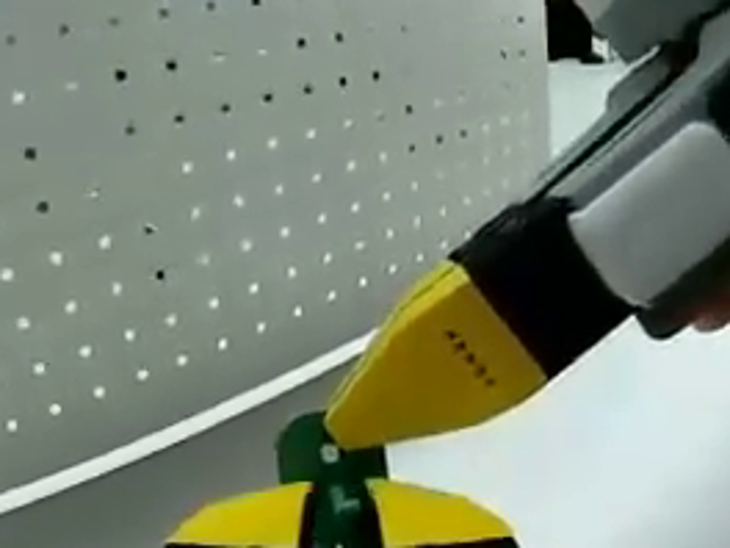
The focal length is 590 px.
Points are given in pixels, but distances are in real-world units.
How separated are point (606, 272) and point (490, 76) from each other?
35.0 centimetres

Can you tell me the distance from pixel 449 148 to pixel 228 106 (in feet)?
0.567

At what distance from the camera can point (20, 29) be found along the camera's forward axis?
0.207 m

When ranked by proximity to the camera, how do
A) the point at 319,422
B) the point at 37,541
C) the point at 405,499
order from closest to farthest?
1. the point at 405,499
2. the point at 319,422
3. the point at 37,541

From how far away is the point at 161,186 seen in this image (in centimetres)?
27.5

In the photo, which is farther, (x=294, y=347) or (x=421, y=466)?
(x=294, y=347)

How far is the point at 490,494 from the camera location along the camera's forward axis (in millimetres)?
268

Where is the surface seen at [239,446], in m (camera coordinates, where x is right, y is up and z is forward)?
(-0.070, -0.099, 0.318)

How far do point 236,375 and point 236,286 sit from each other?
56 millimetres

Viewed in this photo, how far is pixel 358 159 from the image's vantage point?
0.351 metres

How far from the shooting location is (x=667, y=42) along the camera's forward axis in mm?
129

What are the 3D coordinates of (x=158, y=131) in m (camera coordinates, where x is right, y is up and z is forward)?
(-0.100, 0.068, 0.265)

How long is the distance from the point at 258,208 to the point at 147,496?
16.9 centimetres

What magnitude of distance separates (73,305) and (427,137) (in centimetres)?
24.6

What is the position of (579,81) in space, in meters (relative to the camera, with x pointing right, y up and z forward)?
(0.571, 0.491, 1.408)

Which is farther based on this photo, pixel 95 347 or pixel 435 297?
pixel 95 347

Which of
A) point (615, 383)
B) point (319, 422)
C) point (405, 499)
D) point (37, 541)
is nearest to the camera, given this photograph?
point (405, 499)

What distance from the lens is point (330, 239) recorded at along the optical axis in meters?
0.354

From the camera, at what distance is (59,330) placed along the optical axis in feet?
0.855

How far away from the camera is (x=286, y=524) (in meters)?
0.092

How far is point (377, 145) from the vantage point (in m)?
0.357

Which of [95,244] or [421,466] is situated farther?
[421,466]

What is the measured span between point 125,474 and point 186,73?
21.9 centimetres
